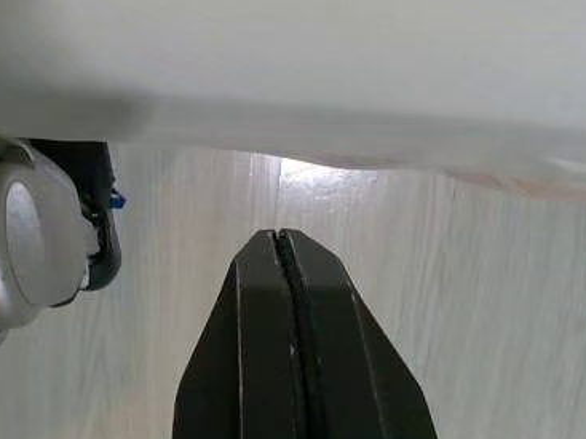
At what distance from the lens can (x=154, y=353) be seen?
2.251 ft

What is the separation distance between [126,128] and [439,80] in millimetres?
97

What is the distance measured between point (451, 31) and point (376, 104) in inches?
1.14

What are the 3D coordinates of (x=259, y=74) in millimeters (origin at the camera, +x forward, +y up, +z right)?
(182, 42, -10)

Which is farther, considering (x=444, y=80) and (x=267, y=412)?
(x=444, y=80)

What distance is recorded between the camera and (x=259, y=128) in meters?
0.199

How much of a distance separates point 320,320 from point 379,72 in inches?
4.70

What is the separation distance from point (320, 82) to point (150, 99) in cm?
5.0

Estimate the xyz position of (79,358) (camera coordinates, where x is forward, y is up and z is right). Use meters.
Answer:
(0.666, -0.146, -0.224)

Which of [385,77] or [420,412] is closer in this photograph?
[420,412]

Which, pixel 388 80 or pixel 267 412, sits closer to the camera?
pixel 267 412

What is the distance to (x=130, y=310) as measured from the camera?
0.658 metres

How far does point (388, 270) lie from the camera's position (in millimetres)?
696

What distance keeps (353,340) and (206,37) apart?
0.121m

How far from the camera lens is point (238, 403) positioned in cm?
7.1

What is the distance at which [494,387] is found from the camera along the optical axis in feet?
2.486

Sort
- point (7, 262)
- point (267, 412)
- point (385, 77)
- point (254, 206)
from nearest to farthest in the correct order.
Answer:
point (267, 412)
point (385, 77)
point (7, 262)
point (254, 206)

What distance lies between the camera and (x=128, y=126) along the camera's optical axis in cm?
20.0

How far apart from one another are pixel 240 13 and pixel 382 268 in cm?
54.3

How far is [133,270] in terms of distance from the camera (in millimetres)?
639

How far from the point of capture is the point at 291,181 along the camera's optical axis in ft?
2.139

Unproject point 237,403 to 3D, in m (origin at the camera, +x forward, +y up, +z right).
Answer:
(0.071, -0.020, -0.006)

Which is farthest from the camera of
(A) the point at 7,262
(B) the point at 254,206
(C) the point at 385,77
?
(B) the point at 254,206
